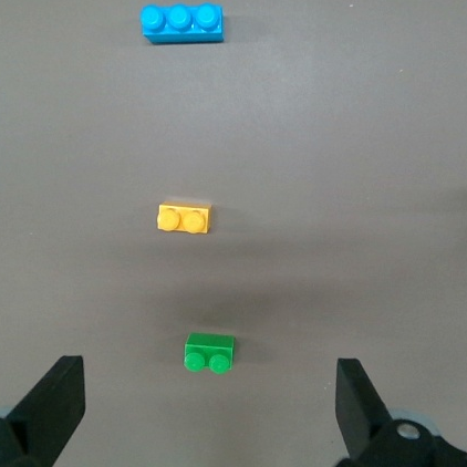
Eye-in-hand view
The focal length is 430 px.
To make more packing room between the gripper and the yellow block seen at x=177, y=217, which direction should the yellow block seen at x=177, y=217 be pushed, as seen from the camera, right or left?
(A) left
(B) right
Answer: (A)
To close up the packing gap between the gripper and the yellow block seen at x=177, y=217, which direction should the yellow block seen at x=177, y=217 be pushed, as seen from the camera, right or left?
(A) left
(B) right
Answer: (B)
